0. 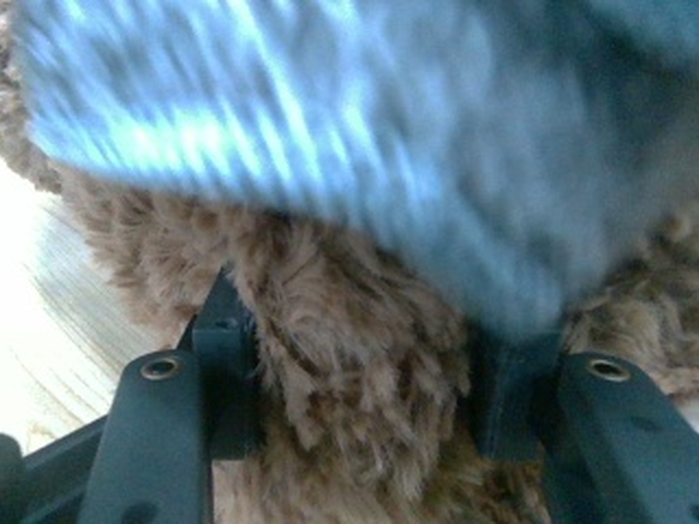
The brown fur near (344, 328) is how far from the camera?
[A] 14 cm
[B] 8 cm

[B]

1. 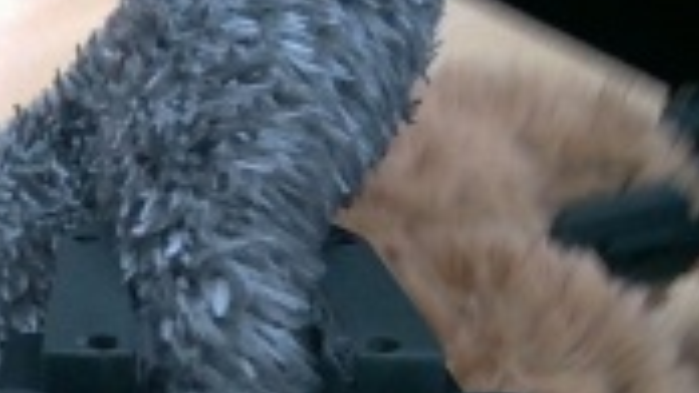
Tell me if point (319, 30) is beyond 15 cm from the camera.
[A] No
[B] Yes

[A]

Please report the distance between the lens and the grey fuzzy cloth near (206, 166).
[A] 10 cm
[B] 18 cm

[A]

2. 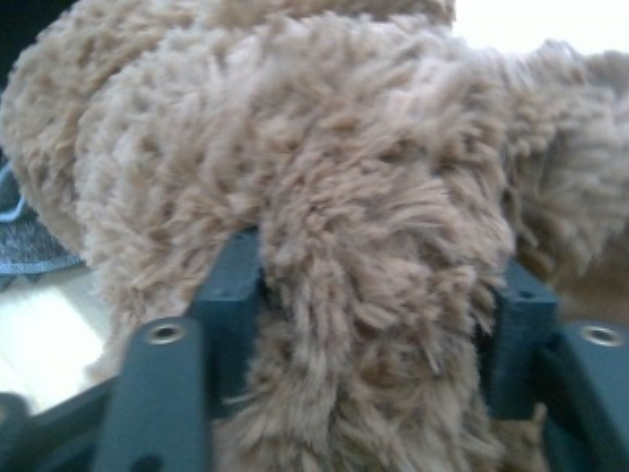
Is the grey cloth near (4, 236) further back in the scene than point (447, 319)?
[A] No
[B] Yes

[B]

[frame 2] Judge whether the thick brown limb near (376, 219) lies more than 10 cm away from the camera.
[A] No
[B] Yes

[A]

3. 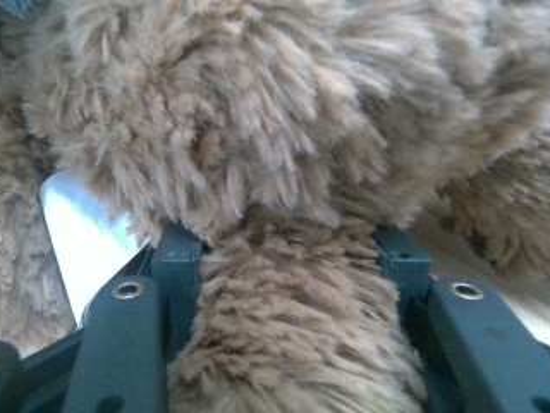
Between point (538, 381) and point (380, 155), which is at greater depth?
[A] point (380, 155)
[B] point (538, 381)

[A]

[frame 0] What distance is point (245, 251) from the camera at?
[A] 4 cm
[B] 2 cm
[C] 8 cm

[C]

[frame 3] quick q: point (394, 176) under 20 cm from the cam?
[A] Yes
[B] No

[A]

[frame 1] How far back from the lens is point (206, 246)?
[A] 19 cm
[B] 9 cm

[B]

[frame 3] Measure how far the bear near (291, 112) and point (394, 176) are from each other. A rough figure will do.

3 cm.

